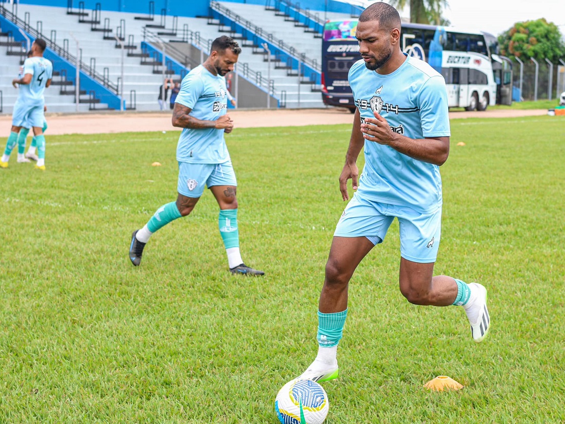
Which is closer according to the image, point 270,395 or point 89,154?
point 270,395

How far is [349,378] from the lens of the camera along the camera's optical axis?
4039 millimetres

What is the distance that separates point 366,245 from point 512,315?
1761 millimetres

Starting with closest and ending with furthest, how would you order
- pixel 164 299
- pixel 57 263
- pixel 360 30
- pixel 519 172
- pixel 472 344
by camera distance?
pixel 360 30 → pixel 472 344 → pixel 164 299 → pixel 57 263 → pixel 519 172

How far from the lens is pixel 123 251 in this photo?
6895 mm

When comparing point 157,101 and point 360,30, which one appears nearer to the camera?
point 360,30

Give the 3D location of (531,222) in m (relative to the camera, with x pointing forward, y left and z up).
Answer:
(8.33, -2.90, -0.12)

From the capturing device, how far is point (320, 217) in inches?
339

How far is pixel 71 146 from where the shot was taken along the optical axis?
16.3 metres

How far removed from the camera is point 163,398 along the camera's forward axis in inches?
149

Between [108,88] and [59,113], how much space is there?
3.98 meters

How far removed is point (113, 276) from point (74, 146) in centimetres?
1098

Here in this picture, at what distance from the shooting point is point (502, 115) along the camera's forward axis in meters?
34.1

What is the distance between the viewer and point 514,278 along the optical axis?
5.97 m

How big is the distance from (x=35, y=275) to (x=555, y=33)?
5976 cm

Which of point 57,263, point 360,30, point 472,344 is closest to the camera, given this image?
point 360,30

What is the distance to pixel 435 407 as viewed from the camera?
12.0ft

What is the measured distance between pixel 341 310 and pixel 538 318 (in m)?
1.88

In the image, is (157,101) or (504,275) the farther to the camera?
(157,101)

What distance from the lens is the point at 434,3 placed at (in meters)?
48.5

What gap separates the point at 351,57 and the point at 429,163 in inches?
1193

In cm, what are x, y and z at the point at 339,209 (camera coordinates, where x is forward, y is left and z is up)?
(909, -72, 3)

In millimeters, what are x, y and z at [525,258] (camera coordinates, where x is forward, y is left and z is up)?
(6648, -2259, -436)
